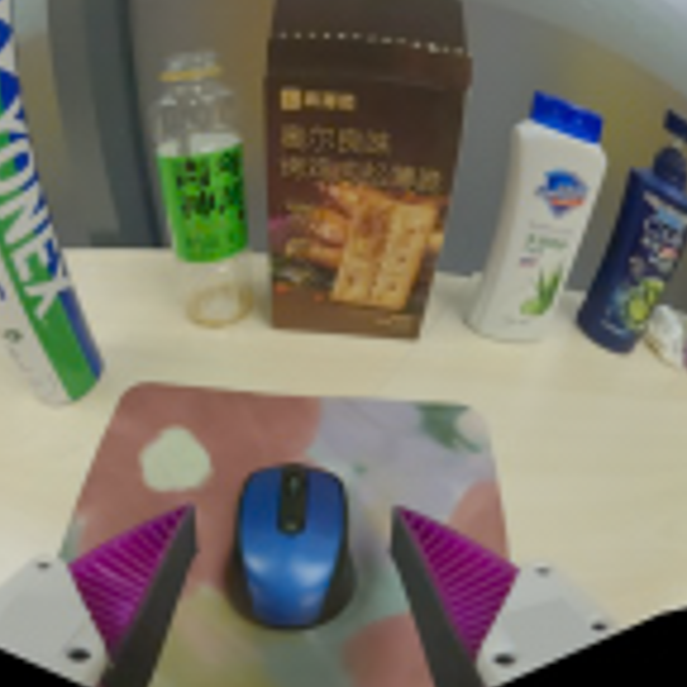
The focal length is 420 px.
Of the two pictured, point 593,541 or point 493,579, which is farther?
point 593,541

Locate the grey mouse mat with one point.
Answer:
(236, 436)

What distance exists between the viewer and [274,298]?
1.016 feet

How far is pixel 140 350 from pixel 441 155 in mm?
259

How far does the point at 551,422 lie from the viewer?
280mm

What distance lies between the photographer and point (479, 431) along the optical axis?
0.266m

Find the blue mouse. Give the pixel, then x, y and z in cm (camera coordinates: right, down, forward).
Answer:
[283,546], at (-2.4, 8.9, 16.7)

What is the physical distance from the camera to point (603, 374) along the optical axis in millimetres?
324

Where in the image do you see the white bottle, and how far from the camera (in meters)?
(541,217), 0.264 meters

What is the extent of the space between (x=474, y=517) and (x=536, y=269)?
0.609 feet

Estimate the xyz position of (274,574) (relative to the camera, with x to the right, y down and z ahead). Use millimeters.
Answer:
(-27, 98, 156)

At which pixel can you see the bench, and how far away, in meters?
(617, 422), 0.284 meters

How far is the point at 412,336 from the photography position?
1.075 ft

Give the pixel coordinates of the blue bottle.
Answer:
(646, 240)

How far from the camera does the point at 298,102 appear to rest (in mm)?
211

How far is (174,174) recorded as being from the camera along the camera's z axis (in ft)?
0.789

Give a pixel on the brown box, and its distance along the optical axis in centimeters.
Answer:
(364, 155), 23.3 centimeters

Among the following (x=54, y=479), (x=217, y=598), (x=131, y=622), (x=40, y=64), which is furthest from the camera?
(x=40, y=64)

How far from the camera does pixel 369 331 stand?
325 mm

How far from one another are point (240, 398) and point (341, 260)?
0.116m

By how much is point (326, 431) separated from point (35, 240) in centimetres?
21.5

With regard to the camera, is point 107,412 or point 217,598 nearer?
point 217,598

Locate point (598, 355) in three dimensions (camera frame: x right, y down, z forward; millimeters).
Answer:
(244, 9, 341)
